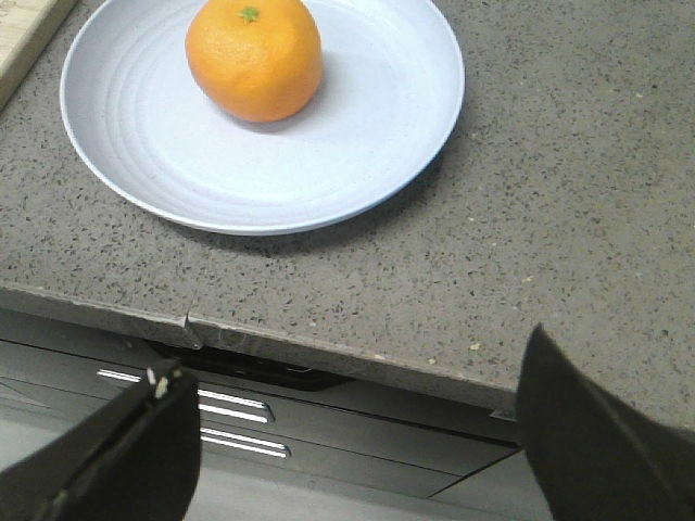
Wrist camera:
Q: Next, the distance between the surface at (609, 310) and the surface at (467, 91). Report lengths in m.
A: around 0.16 metres
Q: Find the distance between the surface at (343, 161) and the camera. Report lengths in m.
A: around 0.31 metres
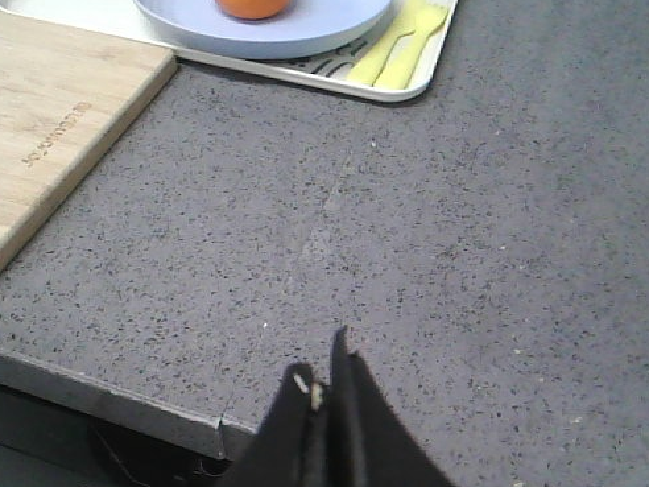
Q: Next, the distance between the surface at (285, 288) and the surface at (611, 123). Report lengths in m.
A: around 0.29 metres
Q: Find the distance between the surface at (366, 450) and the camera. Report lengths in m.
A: around 0.08 metres
